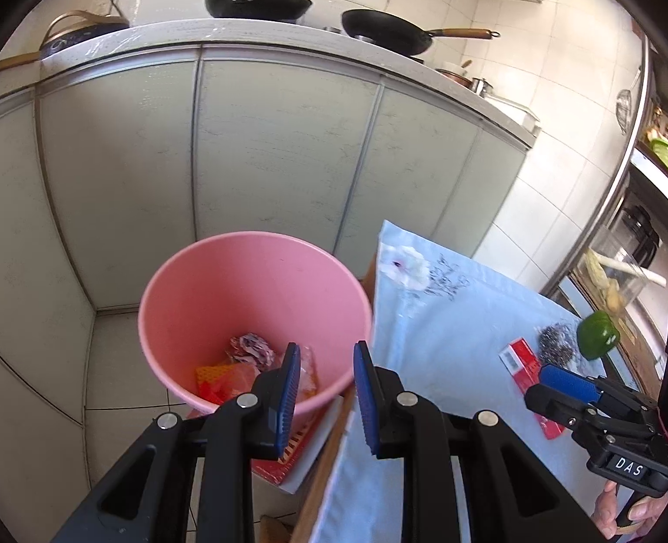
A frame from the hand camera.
Question: Quick one: the pink bin at (244,284) or pixel (269,172), which is farther out from the camera?
Answer: Pixel (269,172).

Question: Pixel (495,355) from the pink bin at (244,284), distance?
Answer: 333 millimetres.

Question: For this image, determine the depth of pixel (382,422).
Answer: 70 millimetres.

Question: Along the viewing direction, how far away is pixel (479,400)?
Answer: 219 millimetres.

